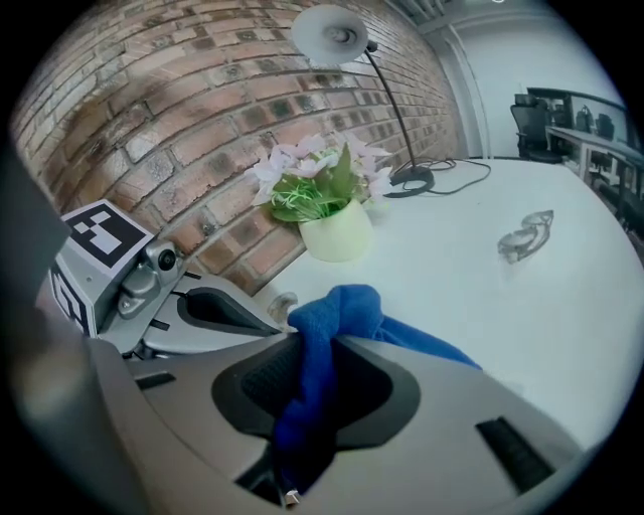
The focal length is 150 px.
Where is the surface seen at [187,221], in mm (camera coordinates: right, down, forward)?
(-217, -56, 198)

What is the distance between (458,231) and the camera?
17.2 cm

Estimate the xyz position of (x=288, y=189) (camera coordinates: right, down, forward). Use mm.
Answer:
(-45, -92, 198)

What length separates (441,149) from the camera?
0.783 metres

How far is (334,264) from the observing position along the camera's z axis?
25.1 cm

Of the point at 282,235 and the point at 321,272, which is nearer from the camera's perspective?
the point at 321,272

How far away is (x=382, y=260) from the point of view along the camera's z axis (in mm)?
207

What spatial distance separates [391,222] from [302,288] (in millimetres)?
203

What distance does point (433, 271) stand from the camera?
15.3cm

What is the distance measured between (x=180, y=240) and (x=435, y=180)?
0.582 metres

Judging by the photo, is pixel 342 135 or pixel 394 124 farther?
pixel 394 124

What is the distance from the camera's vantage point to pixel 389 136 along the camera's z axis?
434 mm

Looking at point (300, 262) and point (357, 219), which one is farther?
point (300, 262)

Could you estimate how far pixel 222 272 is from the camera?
0.247 metres

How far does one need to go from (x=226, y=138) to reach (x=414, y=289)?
36.2cm

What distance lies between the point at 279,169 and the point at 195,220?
0.164 metres

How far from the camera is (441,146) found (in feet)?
2.567
